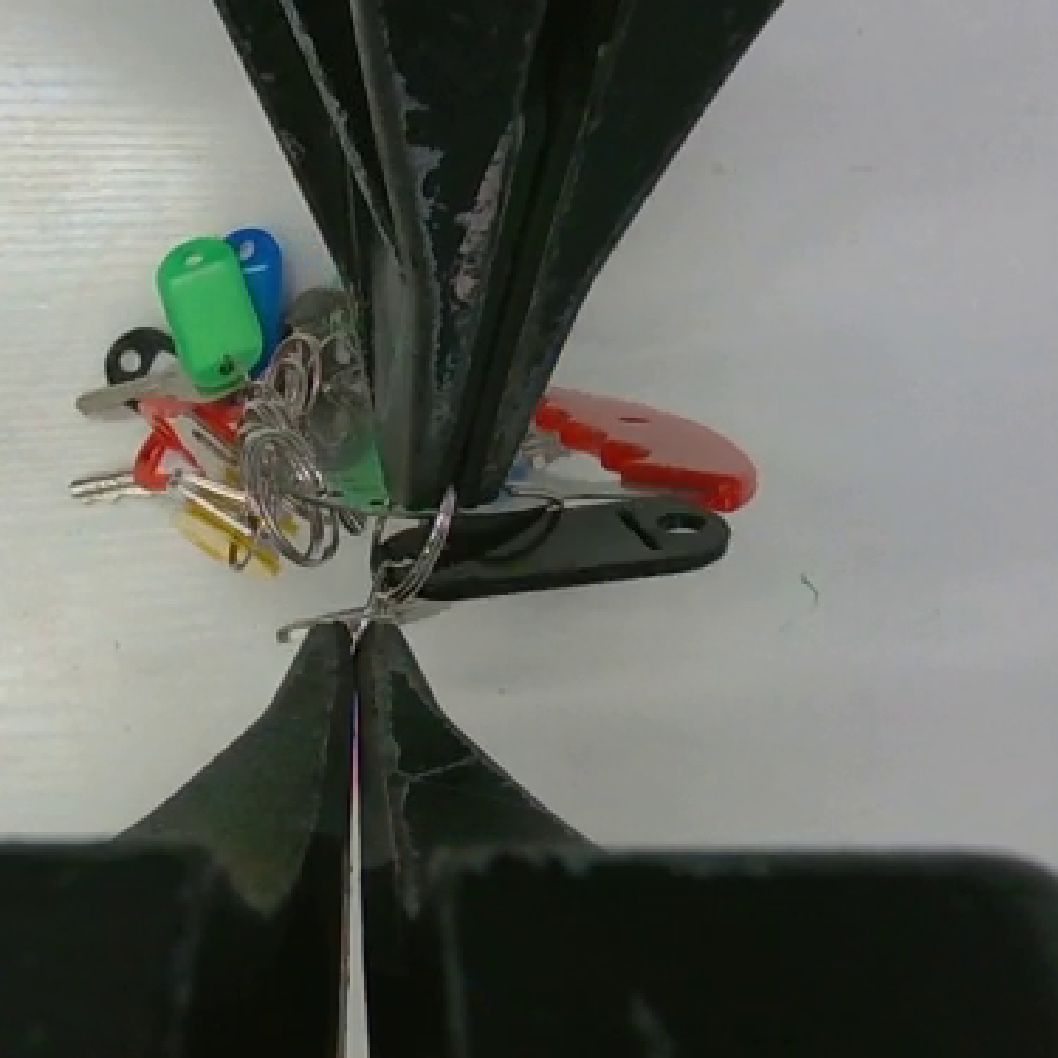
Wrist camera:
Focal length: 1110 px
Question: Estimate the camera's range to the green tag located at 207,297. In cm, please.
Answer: 27.2

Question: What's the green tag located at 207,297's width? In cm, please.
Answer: 2.0

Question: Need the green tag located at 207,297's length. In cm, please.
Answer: 3.7

